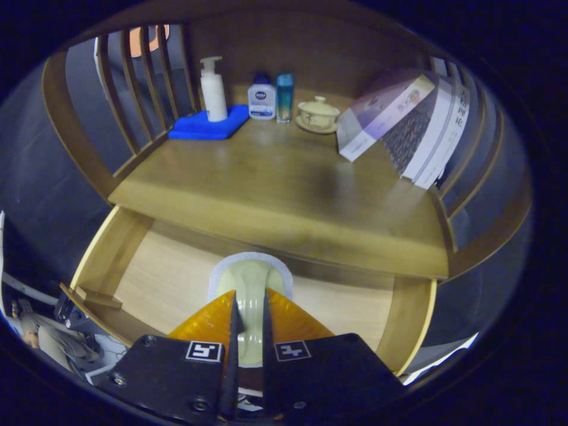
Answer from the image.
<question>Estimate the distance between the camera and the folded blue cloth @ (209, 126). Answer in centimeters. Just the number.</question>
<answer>31.1</answer>
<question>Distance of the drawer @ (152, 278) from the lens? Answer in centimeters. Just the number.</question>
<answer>24.3</answer>
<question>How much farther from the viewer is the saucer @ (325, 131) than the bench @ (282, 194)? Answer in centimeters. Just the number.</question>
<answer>10.3</answer>
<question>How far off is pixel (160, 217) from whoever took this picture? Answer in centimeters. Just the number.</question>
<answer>20.4</answer>
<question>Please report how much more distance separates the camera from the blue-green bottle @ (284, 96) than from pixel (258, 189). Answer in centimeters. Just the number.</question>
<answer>8.0</answer>
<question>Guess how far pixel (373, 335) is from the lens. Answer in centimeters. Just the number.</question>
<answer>21.3</answer>
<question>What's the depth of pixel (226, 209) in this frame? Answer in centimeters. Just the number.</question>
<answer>21.9</answer>
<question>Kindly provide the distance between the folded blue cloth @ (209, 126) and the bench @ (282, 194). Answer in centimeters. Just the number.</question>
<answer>22.8</answer>
